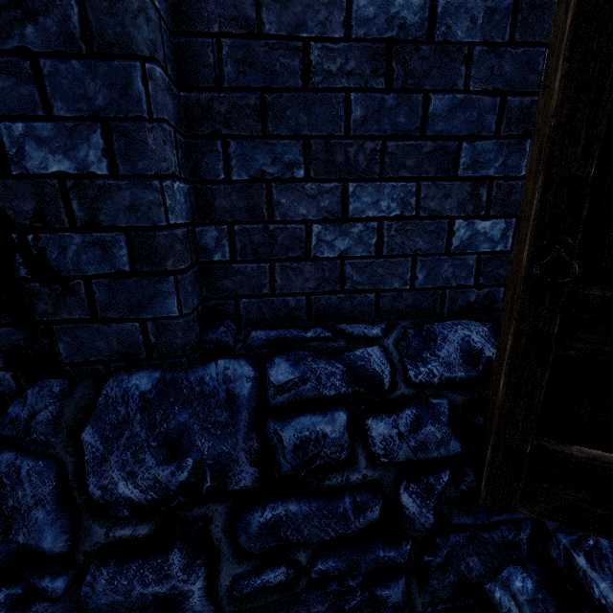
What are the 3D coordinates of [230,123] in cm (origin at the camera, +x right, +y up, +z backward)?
(-34, 82, -137)

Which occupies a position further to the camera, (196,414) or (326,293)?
(326,293)

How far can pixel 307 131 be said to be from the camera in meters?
1.41

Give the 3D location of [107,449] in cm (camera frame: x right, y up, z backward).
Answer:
(-74, -54, -115)

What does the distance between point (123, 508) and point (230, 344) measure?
73 centimetres

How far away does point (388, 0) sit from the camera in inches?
51.1

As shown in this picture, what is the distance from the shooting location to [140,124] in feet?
3.58

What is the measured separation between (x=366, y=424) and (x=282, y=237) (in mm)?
968

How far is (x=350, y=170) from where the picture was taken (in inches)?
58.2

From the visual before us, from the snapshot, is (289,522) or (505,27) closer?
(289,522)

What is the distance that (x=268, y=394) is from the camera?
132cm

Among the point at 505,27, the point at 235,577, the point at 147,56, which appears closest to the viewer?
the point at 147,56

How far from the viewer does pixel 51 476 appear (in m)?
1.14

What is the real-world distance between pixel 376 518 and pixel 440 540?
35 cm

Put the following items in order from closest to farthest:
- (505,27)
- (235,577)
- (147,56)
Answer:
(147,56) → (235,577) → (505,27)

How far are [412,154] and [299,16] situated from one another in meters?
0.75

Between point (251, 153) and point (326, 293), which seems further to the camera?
point (326, 293)

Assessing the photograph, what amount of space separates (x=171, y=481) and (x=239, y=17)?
186cm

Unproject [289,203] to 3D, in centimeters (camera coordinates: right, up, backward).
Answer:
(-8, 50, -149)

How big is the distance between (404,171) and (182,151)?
1034 mm

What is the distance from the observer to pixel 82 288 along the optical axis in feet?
4.05

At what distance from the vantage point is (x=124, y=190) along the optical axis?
1.15 m

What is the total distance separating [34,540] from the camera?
1084 mm
